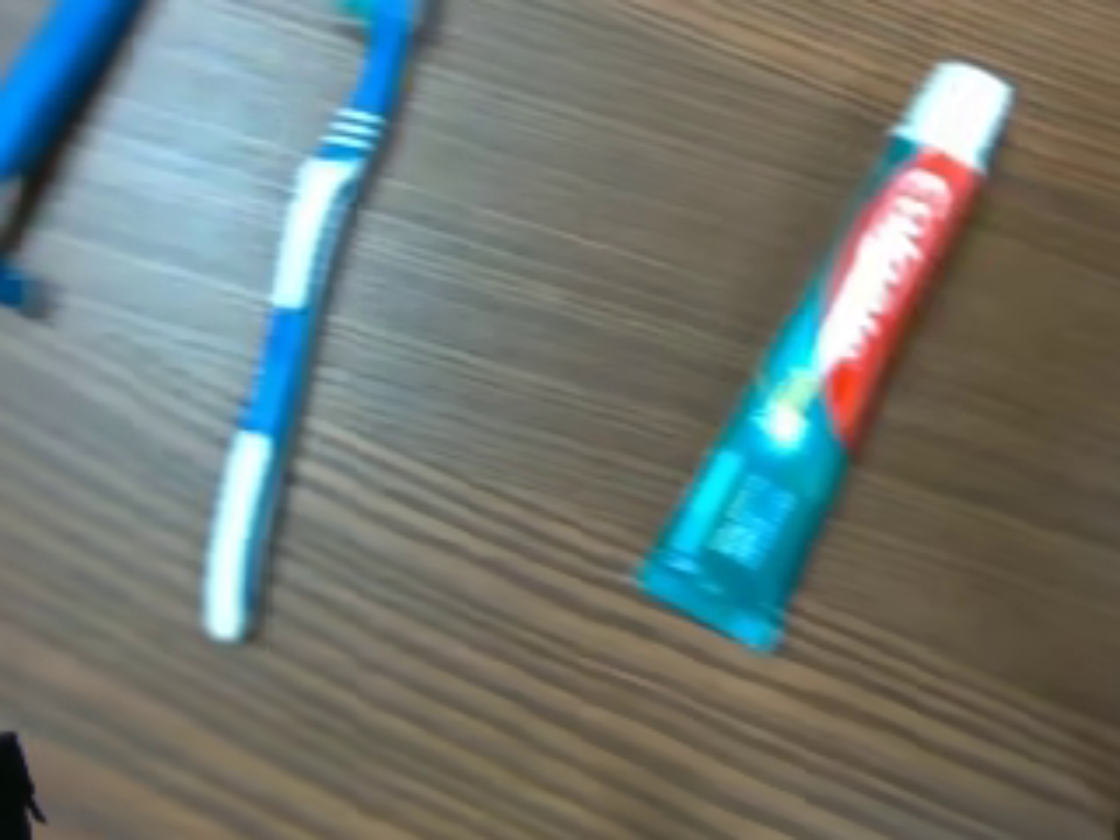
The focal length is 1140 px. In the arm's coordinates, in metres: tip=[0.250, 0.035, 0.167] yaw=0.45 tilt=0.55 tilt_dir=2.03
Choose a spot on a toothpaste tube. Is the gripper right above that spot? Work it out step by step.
Toothpaste tube: at (824, 355)
Spot straight below the gripper: (584, 599)
Gap right in the picture ≈ 0.054 m
Gap up in the picture ≈ 0.057 m
Picture right, in the arm's axes = (cos(yaw), sin(yaw)) = (cos(0.45), sin(0.45)) = (0.900, 0.435)
Picture up, in the arm's axes = (-sin(yaw), cos(yaw)) = (-0.435, 0.900)
Move = gap right * picture right + gap up * picture up = 0.054 * (0.900, 0.435) + 0.057 * (-0.435, 0.900) = (0.024, 0.075) m
Goal = tip + move = (0.250, 0.035) + (0.024, 0.075) = (0.274, 0.110) m
Distance to move = sqrt(0.024^2 + 0.075^2) = 0.079 m
Lined up (within 0.02 m)? 0.079 >= 0.02, so no
